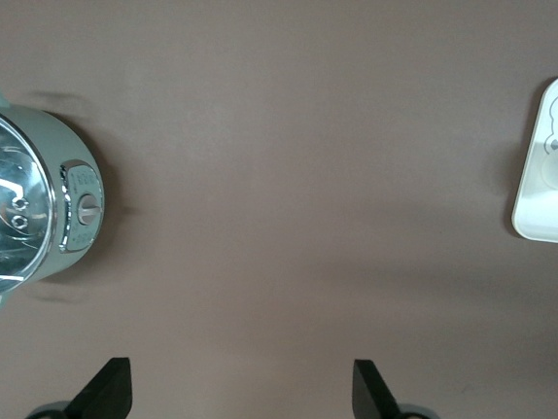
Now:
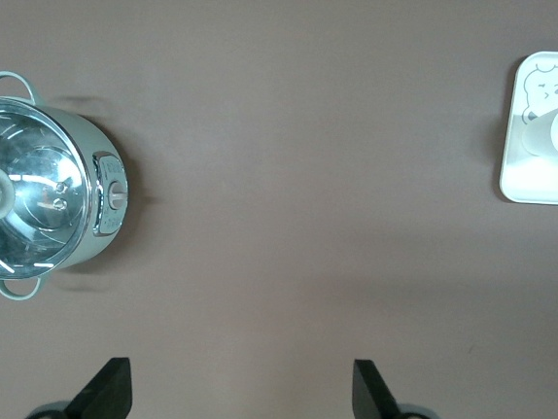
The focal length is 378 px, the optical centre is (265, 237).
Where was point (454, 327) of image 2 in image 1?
[448, 365]
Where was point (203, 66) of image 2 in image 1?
[192, 67]
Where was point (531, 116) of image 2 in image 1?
[554, 144]
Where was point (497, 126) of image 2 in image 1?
[515, 154]
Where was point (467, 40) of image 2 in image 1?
[490, 54]
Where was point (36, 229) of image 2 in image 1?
[3, 236]
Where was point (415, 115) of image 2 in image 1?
[425, 135]
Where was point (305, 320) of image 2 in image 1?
[290, 347]
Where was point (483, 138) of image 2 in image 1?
[498, 166]
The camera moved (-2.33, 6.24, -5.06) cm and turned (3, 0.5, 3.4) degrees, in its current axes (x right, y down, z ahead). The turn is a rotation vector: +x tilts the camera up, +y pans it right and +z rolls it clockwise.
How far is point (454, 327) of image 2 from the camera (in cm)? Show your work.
In image 1: (448, 365)
Lens distortion: small
With the camera's turn undone = (448, 365) rotated by (-3, -0.5, -3.4) degrees = (455, 376)
Parallax in y = 376 - 327 = 49 px
Pixels from centre = 376 - 237 = 139 px
Depth = (focal length * move down - pixels from centre * move ahead) / parallax = (378 * 6.24 - 139 * (-5.06)) / 49 = (2358.72 - (-703.34)) / 49 = 3062.06 / 49 = 62.5 cm
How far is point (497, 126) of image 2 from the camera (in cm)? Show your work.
In image 1: (515, 154)
Lens distortion: small
With the camera's turn undone = (515, 154) rotated by (-3, -0.5, -3.4) degrees = (503, 161)
Parallax in y = 161 - 126 = 35 px
Pixels from centre = 161 - 237 = -76 px
Depth = (focal length * move down - pixels from centre * move ahead) / parallax = (378 * 6.24 - (-76) * (-5.06)) / 35 = (2358.72 - 384.56) / 35 = 1974.16 / 35 = 56.4 cm
